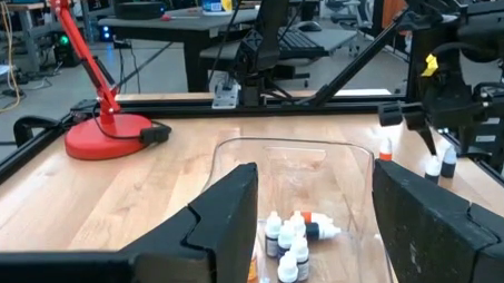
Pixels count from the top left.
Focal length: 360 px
- Could you estimate how far the small bottle seen at 299,247 is from the fingertips of the gripper? Tell me briefly.
- Measured from the fingertips, the small bottle seen at 299,247 is 26.9cm away.
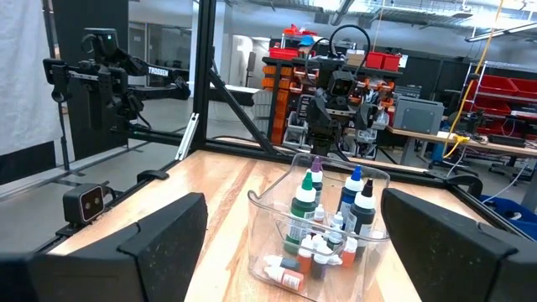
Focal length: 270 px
- Could you estimate how far the white cap seen at 304,252 is from the fingertips of the gripper? Tell me briefly.
- Measured from the fingertips, the white cap seen at 304,252 is 21.4cm away.
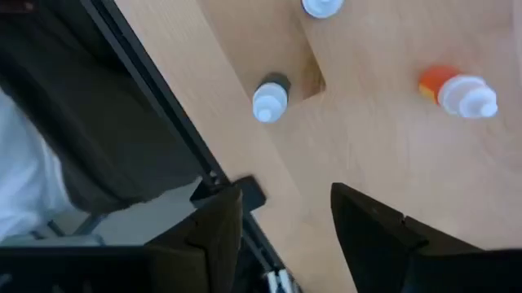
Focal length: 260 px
- Could you estimate how far the yellow label is from the fingertips of the gripper? Tell me briefly.
- Measured from the fingertips, the yellow label is 9.8cm away.
